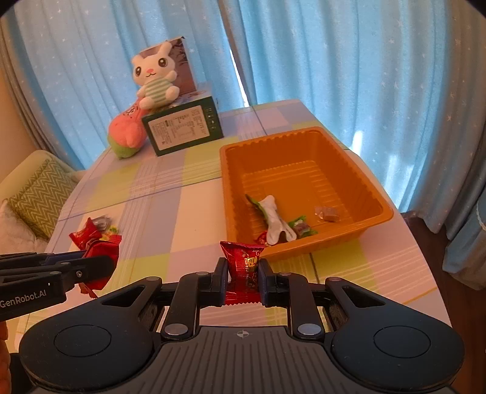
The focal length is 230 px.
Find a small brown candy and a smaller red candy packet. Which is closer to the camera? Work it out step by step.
Small brown candy: at (328, 214), depth ≈ 33.6 cm
Smaller red candy packet: at (244, 267), depth ≈ 13.7 cm
Comparison: 13.7 < 33.6
Closer: smaller red candy packet
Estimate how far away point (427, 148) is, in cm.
75.5
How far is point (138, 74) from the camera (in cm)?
49.0
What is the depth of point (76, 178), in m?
1.14
